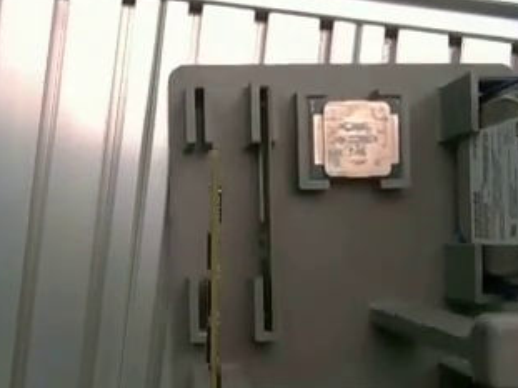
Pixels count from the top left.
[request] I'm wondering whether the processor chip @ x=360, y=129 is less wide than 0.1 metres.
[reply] Yep.
